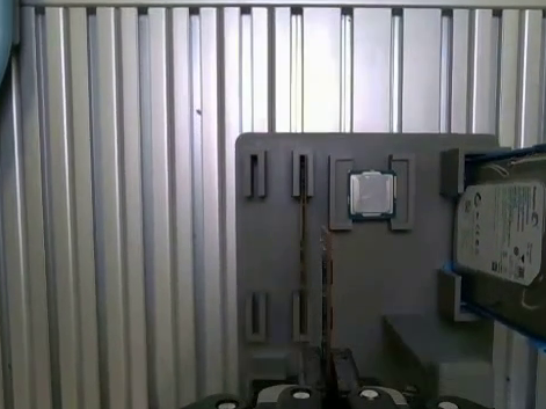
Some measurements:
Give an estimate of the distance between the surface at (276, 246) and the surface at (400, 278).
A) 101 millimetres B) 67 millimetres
A) 101 millimetres

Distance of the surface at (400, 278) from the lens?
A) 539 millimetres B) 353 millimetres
B) 353 millimetres

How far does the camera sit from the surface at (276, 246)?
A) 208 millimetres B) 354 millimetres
B) 354 millimetres

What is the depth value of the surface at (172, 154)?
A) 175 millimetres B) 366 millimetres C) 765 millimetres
B) 366 millimetres

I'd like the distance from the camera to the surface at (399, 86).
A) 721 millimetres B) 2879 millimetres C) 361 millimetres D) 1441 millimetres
C) 361 millimetres

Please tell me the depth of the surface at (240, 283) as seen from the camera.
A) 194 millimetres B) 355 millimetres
B) 355 millimetres

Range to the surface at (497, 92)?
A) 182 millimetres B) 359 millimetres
B) 359 millimetres

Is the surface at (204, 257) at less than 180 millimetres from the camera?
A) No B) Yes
A) No

